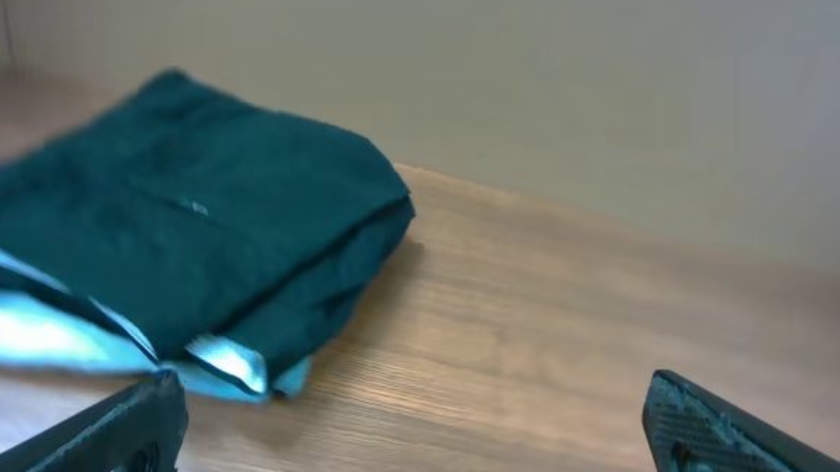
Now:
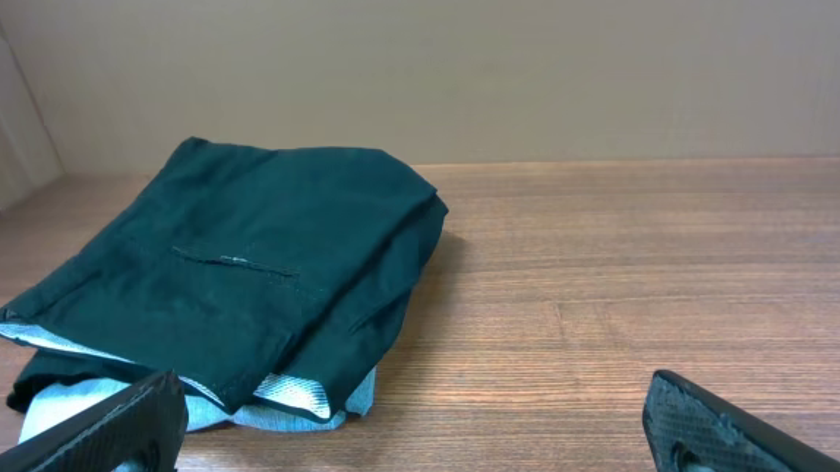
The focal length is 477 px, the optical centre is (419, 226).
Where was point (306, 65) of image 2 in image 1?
[309, 31]
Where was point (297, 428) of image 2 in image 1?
[223, 395]
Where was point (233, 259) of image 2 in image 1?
[193, 206]
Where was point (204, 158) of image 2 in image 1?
[184, 94]
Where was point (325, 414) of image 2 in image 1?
[258, 387]
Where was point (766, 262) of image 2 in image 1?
[685, 337]
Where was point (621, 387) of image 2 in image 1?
[539, 423]
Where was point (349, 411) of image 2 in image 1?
[276, 389]
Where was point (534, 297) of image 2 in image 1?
[477, 319]
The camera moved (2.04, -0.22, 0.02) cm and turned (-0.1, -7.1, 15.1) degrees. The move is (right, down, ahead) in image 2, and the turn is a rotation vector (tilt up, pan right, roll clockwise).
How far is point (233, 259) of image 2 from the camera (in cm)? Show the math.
In image 1: (193, 206)
Lens distortion: small
Without the rotation = (193, 206) rotated by (0.1, 7.1, -15.1) degrees = (263, 255)
Shift in x = 263 − 233 = 30 px
Pixels from centre = 263 − 419 = -156 px
Depth = (focal length × move right − pixels from centre × move ahead) ÷ shift = (477 × 2.04 − (-156) × 0.02) ÷ 30 = (973.08 − (-3.12)) ÷ 30 = 976.2 ÷ 30 = 32.5 cm
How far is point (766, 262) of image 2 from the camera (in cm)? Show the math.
In image 1: (685, 337)
Lens distortion: small
Without the rotation = (685, 337) rotated by (0.1, 7.1, -15.1) degrees = (790, 258)
Shift in x = 790 − 766 = 24 px
Pixels from centre = 790 − 419 = 371 px
Depth = (focal length × move right − pixels from centre × move ahead) ÷ shift = (477 × 2.04 − 371 × 0.02) ÷ 24 = (973.08 − 7.42) ÷ 24 = 965.66 ÷ 24 = 40.2 cm
